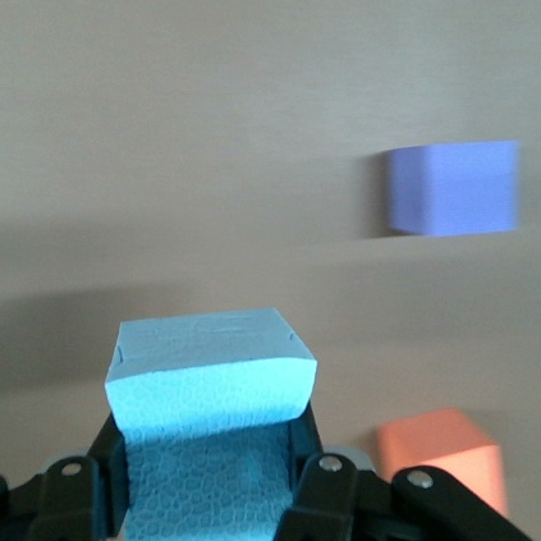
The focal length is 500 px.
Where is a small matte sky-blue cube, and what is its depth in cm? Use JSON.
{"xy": [449, 188], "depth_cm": 31.2}
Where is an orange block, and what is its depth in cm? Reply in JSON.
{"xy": [443, 438], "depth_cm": 38.0}
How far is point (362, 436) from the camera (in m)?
0.399
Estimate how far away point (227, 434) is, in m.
0.137
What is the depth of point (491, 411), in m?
0.409
